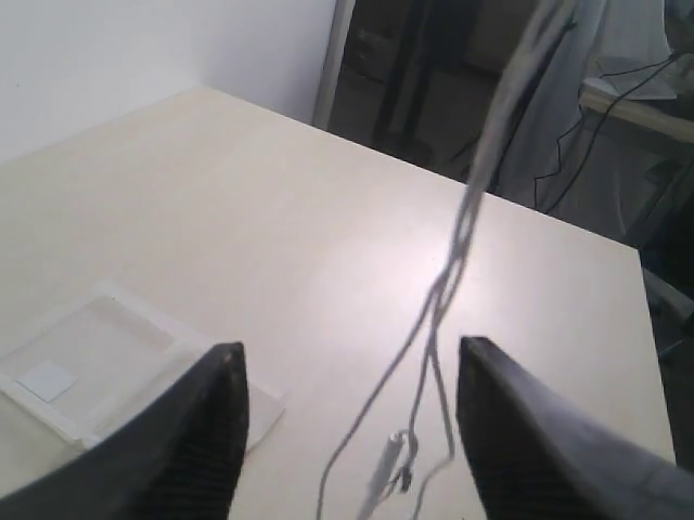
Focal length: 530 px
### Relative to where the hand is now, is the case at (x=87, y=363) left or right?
left

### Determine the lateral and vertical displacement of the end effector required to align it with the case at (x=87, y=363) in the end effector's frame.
left: 7.2 in and down: 5.7 in

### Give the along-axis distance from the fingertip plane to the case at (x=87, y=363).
8.7 in

